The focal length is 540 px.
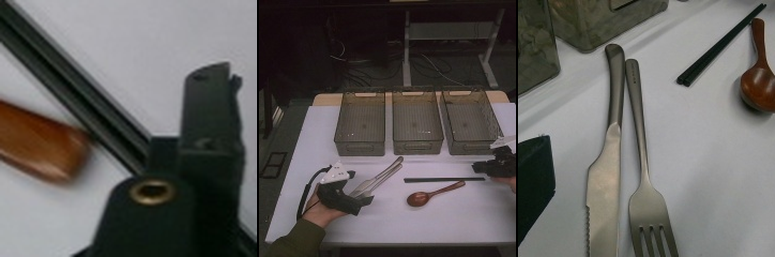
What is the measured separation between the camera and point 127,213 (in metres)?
0.066

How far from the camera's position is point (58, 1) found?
16.6 centimetres

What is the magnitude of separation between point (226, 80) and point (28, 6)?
0.095 metres

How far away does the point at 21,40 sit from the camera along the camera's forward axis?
165 mm

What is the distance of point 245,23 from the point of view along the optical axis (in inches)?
5.75

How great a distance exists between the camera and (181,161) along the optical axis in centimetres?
7.5

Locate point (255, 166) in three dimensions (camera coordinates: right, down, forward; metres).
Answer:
(0.029, 0.009, 0.120)

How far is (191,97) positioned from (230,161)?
0.72 inches

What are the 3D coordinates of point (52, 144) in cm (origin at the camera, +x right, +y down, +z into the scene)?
(-1.9, 0.4, 14.4)

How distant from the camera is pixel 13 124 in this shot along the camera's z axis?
0.150 m

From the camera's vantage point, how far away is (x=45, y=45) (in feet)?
0.532

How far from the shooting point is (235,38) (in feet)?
0.478

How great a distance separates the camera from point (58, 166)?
142mm

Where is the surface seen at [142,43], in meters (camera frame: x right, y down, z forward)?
(0.004, -0.025, 0.153)
